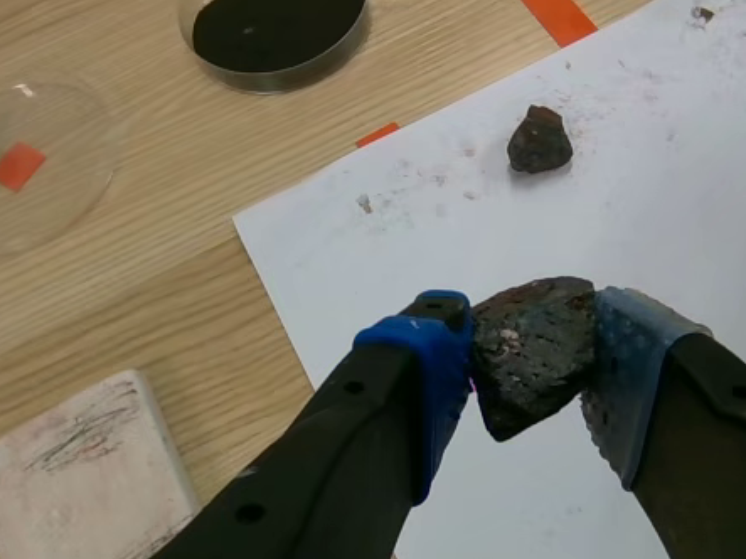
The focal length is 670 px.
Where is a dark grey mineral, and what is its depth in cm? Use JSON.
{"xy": [532, 352], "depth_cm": 13.4}
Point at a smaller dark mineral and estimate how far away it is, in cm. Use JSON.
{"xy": [539, 149], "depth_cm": 25.7}
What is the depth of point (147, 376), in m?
0.248
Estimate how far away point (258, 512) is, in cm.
8.0
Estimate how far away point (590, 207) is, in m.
0.262
